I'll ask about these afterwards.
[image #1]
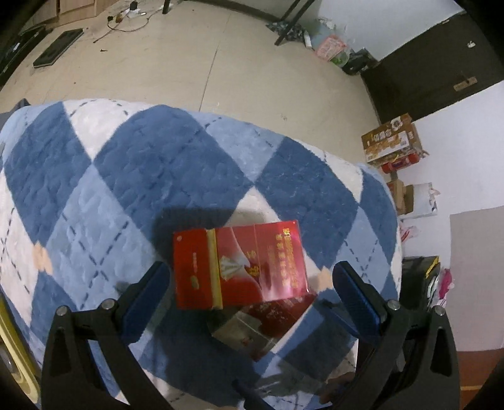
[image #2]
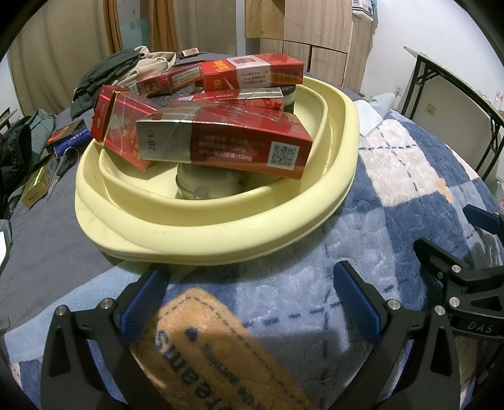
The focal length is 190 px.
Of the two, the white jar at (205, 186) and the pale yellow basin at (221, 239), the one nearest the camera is the pale yellow basin.
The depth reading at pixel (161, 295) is 8.8 centimetres.
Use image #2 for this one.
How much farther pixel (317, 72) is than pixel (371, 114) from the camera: 114.6 centimetres.
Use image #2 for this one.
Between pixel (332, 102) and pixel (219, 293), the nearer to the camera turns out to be pixel (219, 293).
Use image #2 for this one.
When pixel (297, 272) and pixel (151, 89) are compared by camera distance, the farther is pixel (151, 89).
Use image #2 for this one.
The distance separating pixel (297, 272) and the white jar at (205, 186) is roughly 6.8 centimetres.
